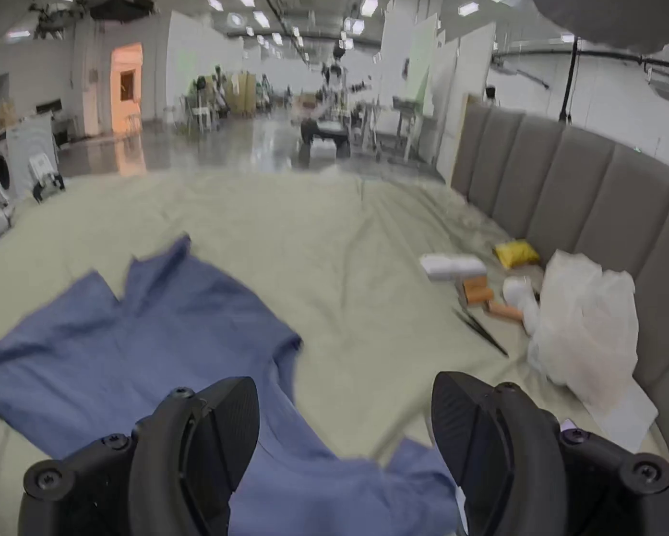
The spot at pixel (245, 277) sits 0.43 meters from the camera.
From where the picture was taken, the spot at pixel (138, 128) is about 4.97 meters away.
The spot at pixel (406, 132) and the spot at pixel (296, 419) differ in depth, and the closer of them is the spot at pixel (296, 419).
